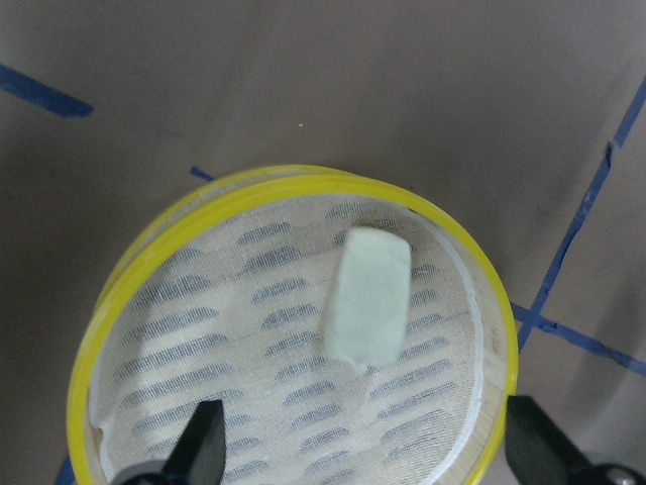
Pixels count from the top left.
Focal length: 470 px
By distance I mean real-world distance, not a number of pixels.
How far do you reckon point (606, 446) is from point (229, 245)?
36.8 cm
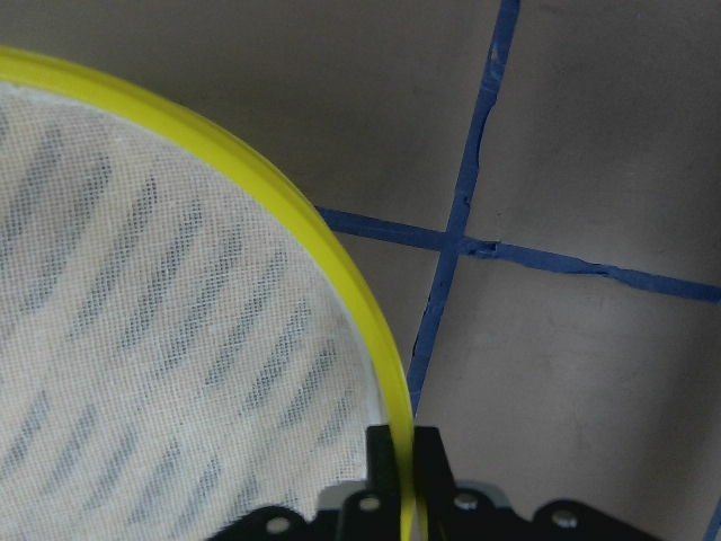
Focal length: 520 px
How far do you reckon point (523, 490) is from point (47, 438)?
25.5 cm
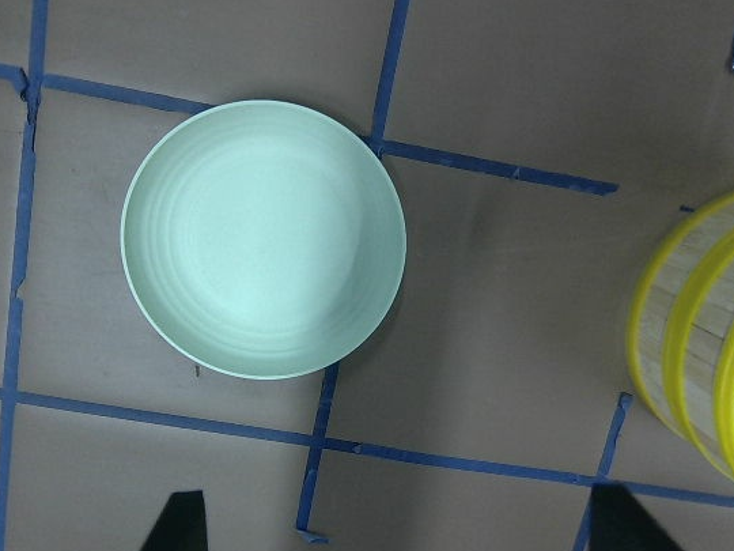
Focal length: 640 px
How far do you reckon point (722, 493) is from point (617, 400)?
13.8 cm
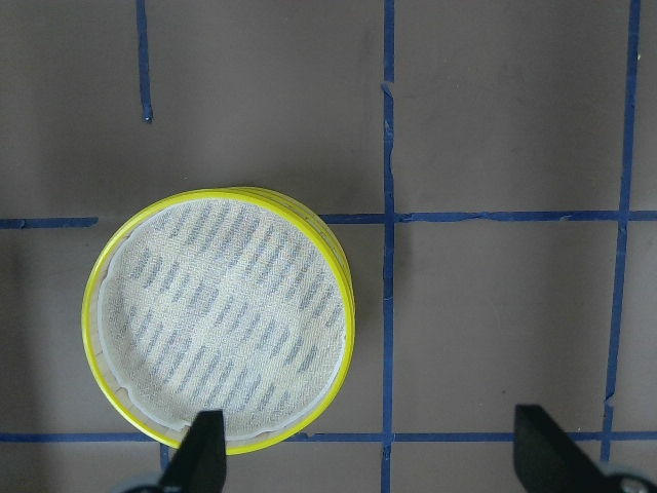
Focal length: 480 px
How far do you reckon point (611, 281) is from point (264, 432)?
37.5 cm
